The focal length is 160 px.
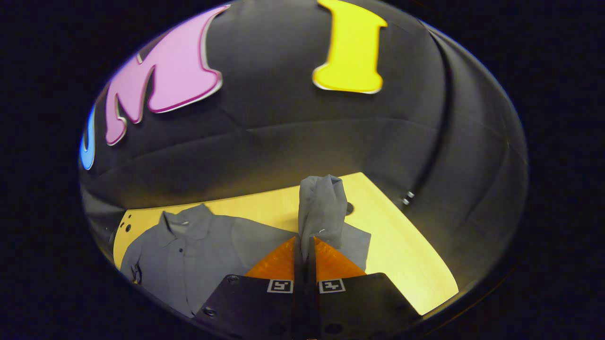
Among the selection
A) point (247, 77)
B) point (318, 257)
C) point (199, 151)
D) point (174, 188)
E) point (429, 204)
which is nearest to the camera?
point (318, 257)

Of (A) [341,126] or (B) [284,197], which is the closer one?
(A) [341,126]

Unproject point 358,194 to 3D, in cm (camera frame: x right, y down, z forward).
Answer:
(16.6, 7.0, 43.5)

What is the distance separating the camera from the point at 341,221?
0.158 m

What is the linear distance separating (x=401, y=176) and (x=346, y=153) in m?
0.354

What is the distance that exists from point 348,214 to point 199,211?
1.437 ft

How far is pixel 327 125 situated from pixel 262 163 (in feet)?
0.642

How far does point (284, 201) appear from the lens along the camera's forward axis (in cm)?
43.6

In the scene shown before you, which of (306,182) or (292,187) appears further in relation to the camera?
(292,187)

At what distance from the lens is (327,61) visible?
24.1 cm

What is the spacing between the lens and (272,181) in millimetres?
434

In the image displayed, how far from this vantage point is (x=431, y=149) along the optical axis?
471mm

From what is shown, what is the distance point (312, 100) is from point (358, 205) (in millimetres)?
329

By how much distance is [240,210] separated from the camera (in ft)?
1.320

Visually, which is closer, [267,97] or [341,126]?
[267,97]

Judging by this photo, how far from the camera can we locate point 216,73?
7.73 inches

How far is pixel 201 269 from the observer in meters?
0.215

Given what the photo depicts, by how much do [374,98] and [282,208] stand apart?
1.407 feet

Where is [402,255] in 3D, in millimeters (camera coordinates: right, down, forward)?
(215, 201, 232)

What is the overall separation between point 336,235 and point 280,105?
29.2 cm

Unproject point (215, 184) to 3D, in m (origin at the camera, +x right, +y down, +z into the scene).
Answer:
(-0.250, 0.034, 0.383)

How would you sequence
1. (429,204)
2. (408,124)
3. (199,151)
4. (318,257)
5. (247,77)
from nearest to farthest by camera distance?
(318,257), (247,77), (199,151), (408,124), (429,204)

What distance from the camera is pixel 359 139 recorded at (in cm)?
40.7
